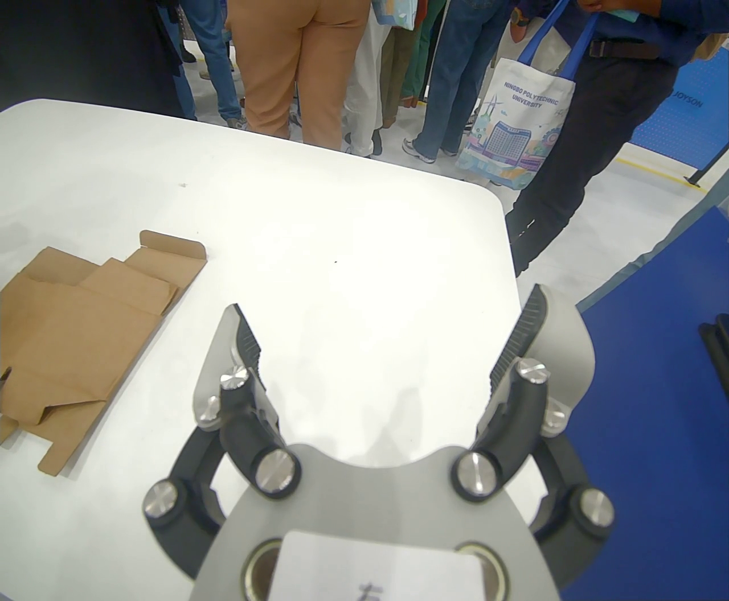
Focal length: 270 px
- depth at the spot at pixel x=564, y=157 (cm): 88.3
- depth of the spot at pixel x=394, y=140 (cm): 190.2
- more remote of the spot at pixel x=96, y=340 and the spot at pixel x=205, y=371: spot at pixel x=96, y=340
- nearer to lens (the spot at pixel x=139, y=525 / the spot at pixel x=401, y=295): spot at pixel x=139, y=525
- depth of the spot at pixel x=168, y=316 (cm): 25.3
